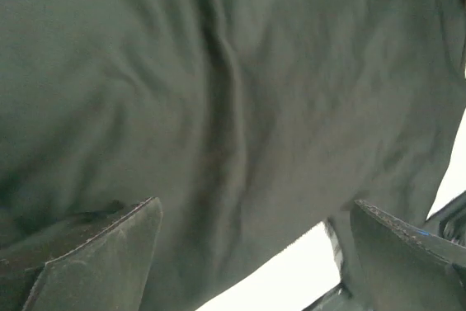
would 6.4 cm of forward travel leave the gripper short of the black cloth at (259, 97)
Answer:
yes
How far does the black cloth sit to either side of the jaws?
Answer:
right: 0.2 cm
